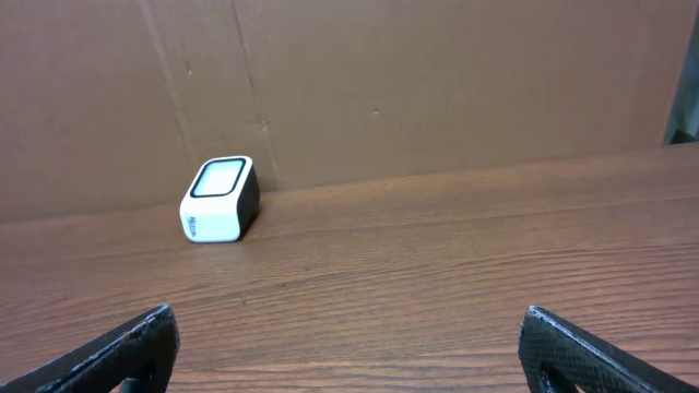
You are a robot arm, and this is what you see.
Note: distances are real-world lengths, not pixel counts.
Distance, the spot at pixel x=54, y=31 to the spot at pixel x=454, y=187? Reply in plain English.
A string stretched from the spot at pixel x=54, y=31 to the spot at pixel x=454, y=187 would measure 686 millimeters.
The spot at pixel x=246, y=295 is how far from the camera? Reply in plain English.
In this image, the depth of the spot at pixel x=246, y=295 is roughly 396 millimeters.
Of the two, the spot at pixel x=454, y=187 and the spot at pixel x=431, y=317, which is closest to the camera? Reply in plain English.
Checking the spot at pixel x=454, y=187 against the spot at pixel x=431, y=317, the one with less depth is the spot at pixel x=431, y=317.
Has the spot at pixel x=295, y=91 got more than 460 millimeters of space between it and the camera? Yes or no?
Yes
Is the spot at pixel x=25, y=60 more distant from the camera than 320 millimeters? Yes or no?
Yes
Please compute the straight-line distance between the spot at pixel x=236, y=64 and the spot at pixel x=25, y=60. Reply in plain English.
The distance of the spot at pixel x=236, y=64 from the spot at pixel x=25, y=60 is about 358 millimeters.
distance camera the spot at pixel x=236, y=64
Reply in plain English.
In camera coordinates, the spot at pixel x=236, y=64 has a depth of 569 millimeters.
